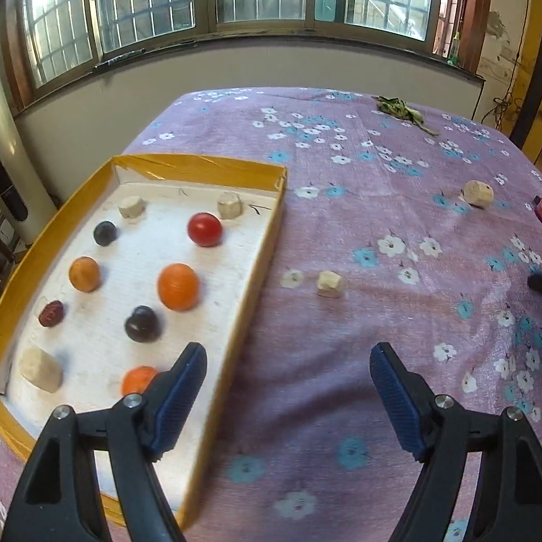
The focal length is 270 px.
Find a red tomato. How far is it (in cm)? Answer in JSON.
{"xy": [204, 230], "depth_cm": 22.2}
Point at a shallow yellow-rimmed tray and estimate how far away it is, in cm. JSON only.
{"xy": [93, 348], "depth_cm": 17.1}
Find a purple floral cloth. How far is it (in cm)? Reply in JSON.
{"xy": [309, 462], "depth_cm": 14.0}
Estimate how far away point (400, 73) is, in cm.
90.9
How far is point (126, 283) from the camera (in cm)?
20.9
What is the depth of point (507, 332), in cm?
18.8
